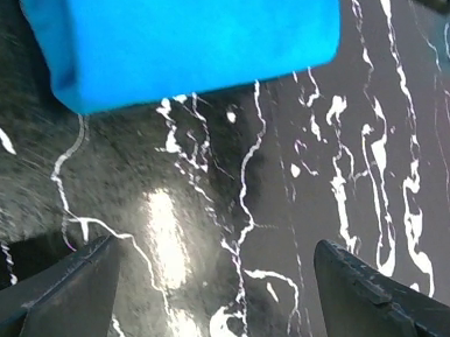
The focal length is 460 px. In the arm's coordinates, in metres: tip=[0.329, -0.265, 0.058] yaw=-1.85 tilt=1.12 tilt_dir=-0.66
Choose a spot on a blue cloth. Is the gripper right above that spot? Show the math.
Blue cloth: at (147, 6)
Going straight down, the gripper lands at: (146, 254)
Error right in the image ≈ -0.023 m
Error up in the image ≈ 0.084 m
Image right, in the arm's axes = (cos(yaw), sin(yaw)) = (cos(-1.85), sin(-1.85)) = (-0.276, -0.961)
Image up, in the arm's axes = (-sin(yaw), cos(yaw)) = (0.961, -0.276)
Move = error right × image right + error up × image up = -0.023 × (-0.276, -0.961) + 0.084 × (0.961, -0.276) = (0.087, -0.001) m
New position = tip + move = (0.329, -0.265) + (0.087, -0.001) = (0.416, -0.266) m
Length of the move = √(0.087² + (-0.001)²) = 0.087 m
Lined up (within 0.02 m)? 0.087 ≥ 0.02, so no
